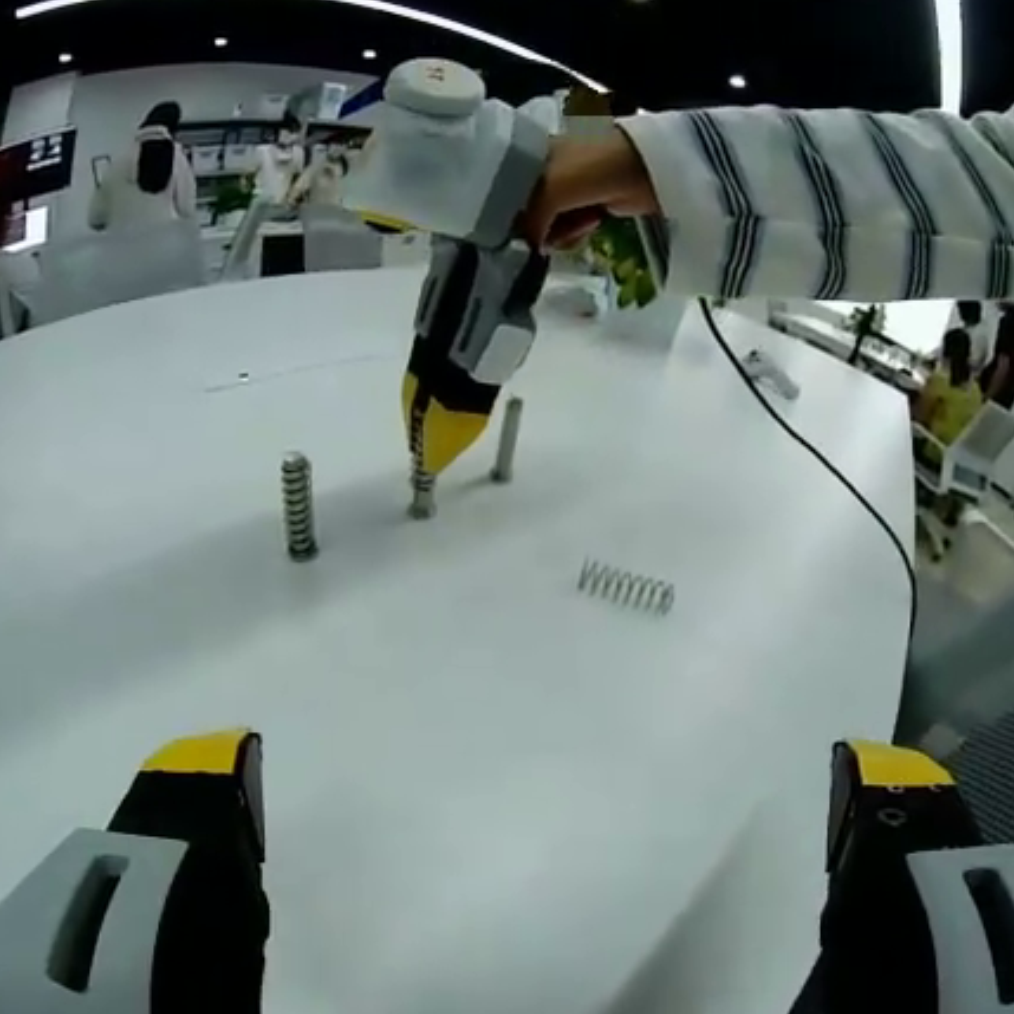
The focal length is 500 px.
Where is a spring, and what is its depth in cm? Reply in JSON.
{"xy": [608, 582], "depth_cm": 28.0}
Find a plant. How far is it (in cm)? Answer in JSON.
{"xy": [866, 322], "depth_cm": 245.4}
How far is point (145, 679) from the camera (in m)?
0.152
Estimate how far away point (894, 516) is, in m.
0.475
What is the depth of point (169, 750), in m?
0.072
